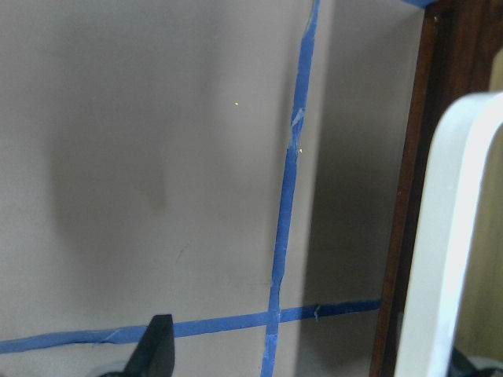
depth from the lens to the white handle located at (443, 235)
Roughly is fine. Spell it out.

Six inches

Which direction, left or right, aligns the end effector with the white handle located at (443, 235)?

Right

